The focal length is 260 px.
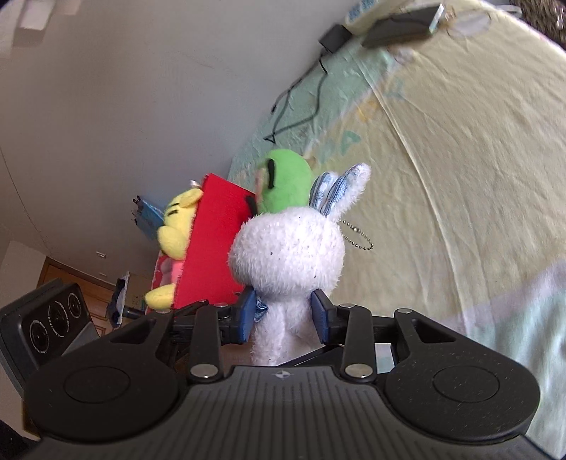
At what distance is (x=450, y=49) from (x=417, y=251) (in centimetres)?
23.7

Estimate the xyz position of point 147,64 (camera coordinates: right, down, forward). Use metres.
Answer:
(-0.372, -0.449, 0.540)

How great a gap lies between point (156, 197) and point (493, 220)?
1.149 m

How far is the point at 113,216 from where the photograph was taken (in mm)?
1194

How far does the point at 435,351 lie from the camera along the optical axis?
0.059 m

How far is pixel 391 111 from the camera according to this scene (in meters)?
0.267

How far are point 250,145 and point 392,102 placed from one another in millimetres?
507

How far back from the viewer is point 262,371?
57 millimetres

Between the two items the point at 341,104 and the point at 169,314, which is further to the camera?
the point at 341,104

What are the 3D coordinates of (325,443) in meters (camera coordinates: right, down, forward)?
(0.007, 0.038, 0.035)

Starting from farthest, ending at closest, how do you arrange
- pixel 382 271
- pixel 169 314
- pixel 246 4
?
pixel 246 4, pixel 382 271, pixel 169 314

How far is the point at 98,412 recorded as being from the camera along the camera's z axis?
0.034 metres

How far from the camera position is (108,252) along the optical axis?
161.1 cm

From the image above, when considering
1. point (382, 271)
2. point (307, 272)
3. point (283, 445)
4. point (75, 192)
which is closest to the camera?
point (283, 445)

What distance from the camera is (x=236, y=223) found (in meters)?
0.338

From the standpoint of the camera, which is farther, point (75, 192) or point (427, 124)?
point (75, 192)

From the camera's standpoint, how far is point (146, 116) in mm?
695

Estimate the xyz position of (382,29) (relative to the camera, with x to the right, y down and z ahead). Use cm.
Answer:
(16.1, -33.0, 31.9)

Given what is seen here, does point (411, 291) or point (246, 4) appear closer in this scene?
point (411, 291)

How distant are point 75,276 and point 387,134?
3172mm

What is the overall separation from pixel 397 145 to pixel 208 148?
0.703 m

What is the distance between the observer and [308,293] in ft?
0.424
